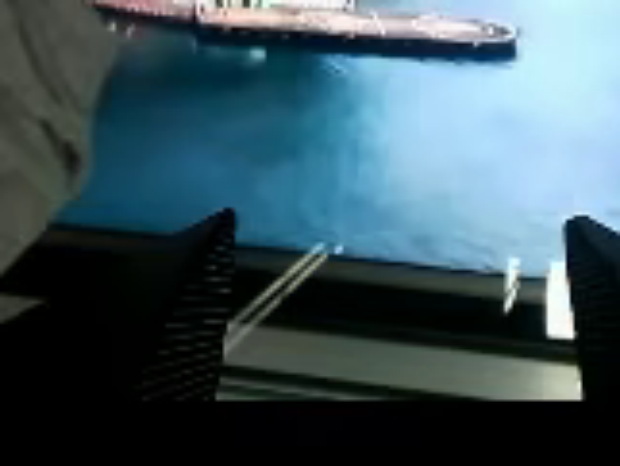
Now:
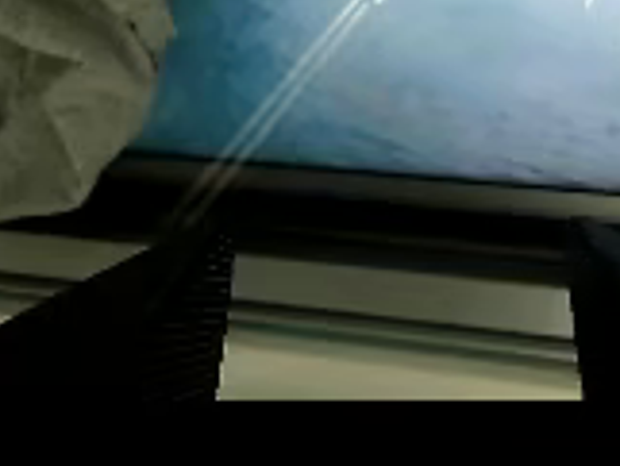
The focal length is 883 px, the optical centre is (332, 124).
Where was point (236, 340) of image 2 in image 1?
hidden
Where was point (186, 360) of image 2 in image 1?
on the gripper
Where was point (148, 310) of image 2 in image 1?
on the gripper
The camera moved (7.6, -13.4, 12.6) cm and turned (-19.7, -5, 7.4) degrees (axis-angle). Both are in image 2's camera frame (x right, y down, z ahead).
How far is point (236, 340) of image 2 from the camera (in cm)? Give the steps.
In image 1: hidden, so can't triangulate
Depth: about 40.8 cm
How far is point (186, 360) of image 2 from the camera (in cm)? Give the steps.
In image 1: it moves with the camera, so can't triangulate
Depth: about 15.1 cm
